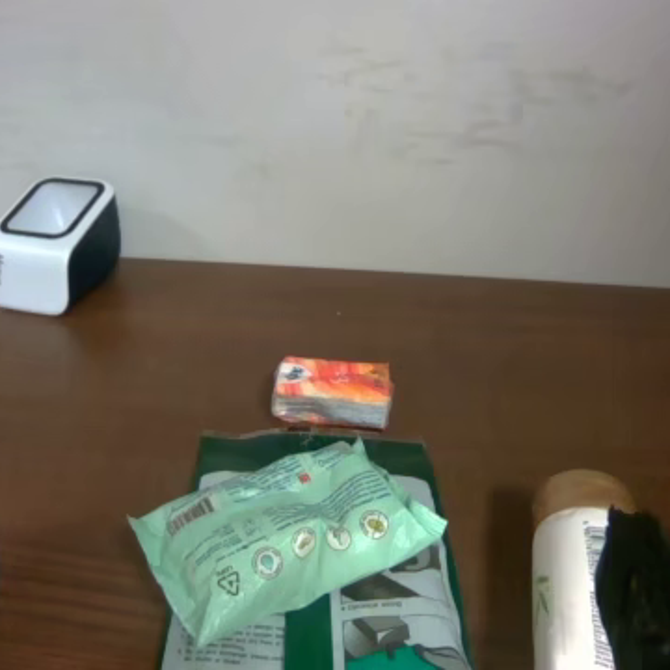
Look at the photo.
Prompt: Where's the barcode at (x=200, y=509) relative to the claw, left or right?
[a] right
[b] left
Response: [b] left

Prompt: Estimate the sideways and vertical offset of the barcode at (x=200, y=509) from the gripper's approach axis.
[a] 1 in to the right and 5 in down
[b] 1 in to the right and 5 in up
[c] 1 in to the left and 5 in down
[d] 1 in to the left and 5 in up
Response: [c] 1 in to the left and 5 in down

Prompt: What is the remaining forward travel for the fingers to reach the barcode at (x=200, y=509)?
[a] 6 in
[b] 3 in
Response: [a] 6 in

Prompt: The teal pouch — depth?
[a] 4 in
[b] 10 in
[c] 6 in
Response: [b] 10 in

